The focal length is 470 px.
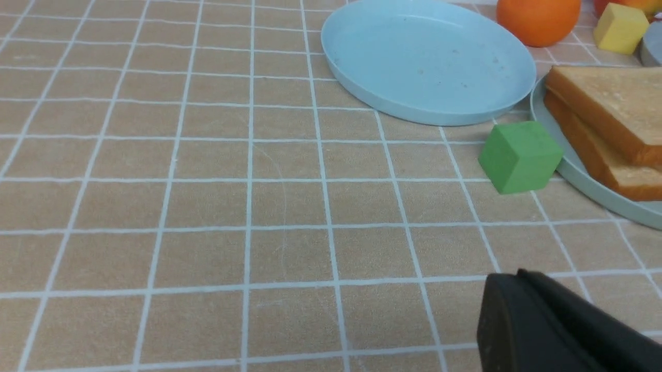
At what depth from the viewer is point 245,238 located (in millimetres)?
258

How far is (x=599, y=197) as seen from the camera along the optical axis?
0.307 meters

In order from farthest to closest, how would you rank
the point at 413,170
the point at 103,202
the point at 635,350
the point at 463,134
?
the point at 463,134 > the point at 413,170 > the point at 103,202 > the point at 635,350

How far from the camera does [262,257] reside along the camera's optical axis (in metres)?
0.251

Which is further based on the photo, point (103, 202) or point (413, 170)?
point (413, 170)

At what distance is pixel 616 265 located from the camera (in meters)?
0.278

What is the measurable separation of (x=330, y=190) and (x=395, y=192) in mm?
42

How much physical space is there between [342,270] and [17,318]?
0.504 feet

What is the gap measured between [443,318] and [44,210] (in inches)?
8.68

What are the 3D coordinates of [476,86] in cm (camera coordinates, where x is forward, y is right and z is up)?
(38.9, 11.8, 8.8)

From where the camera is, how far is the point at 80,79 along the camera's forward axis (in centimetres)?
33.6

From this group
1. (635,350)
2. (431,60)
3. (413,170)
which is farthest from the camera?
(431,60)

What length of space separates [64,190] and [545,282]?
0.841 ft

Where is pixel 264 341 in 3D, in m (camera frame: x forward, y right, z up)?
(0.219, -0.033, -0.070)

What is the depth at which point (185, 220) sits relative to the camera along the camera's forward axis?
0.262 m

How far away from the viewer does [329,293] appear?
24.1 centimetres

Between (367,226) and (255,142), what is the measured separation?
98 mm

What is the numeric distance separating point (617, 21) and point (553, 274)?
1.063 ft

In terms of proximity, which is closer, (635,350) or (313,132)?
(635,350)

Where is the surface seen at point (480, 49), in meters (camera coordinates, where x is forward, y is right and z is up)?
(0.433, 0.135, 0.132)

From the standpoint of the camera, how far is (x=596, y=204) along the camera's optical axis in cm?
31.3

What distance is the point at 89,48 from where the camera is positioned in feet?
1.191

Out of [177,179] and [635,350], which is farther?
[177,179]
